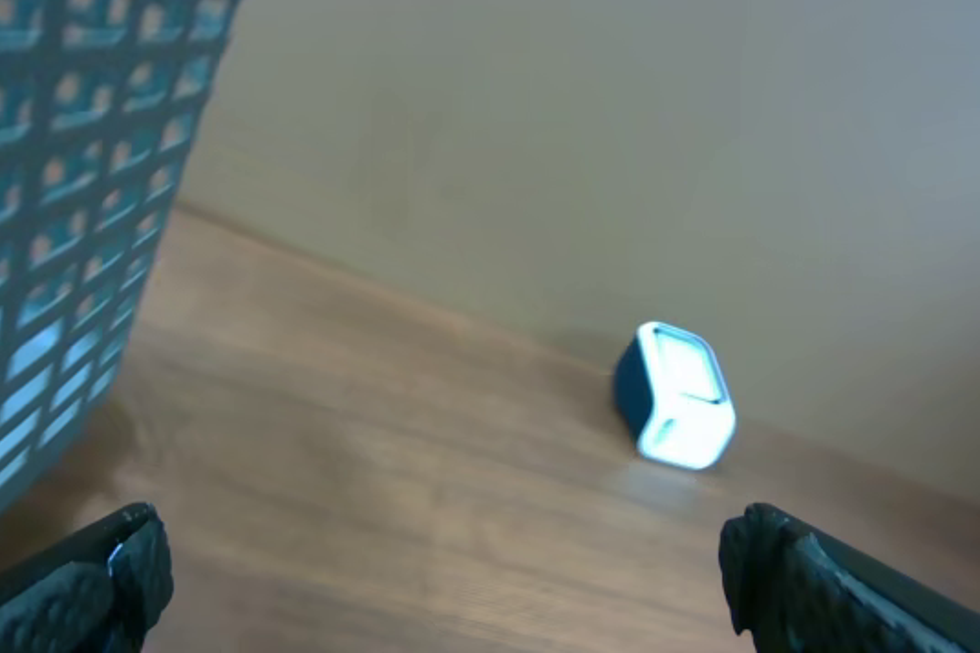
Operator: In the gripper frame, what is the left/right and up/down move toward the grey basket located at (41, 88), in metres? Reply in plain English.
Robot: The sideways and vertical offset from the gripper's axis to the grey basket located at (41, 88) is 0.101 m left and 0.061 m up.
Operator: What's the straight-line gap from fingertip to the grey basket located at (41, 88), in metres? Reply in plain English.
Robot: The gap between the jaw tips and the grey basket is about 0.144 m.
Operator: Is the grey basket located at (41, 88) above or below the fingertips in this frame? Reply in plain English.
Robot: The grey basket located at (41, 88) appears above the fingertips in the frame.
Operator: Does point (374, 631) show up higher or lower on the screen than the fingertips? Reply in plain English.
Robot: Point (374, 631) is lower in the frame.
